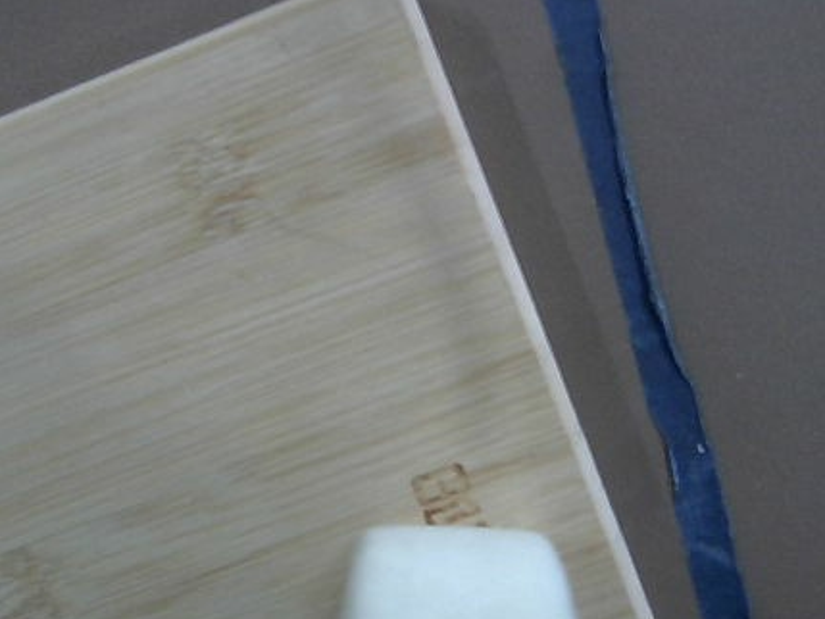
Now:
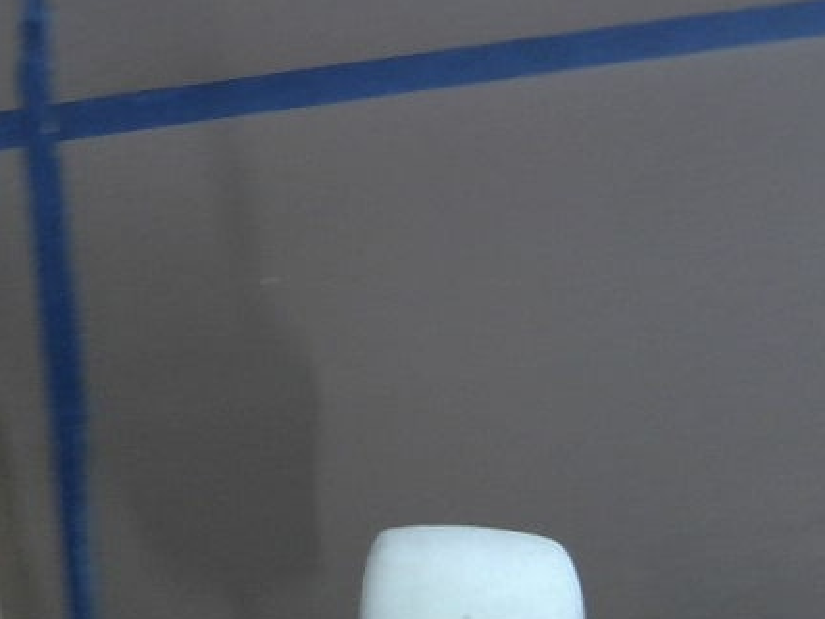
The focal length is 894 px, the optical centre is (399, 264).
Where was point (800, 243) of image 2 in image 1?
out of view
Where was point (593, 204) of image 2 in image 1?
out of view
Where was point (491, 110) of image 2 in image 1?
out of view
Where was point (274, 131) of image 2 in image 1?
out of view
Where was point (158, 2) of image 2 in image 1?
out of view
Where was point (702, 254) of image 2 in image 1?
out of view
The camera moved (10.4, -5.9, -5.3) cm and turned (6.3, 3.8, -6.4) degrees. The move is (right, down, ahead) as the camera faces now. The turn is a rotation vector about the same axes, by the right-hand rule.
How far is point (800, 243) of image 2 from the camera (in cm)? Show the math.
Same point in image 1: out of view, so can't triangulate
Depth: about 23.8 cm
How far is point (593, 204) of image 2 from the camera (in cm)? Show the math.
Same point in image 1: out of view, so can't triangulate
Depth: about 23.7 cm
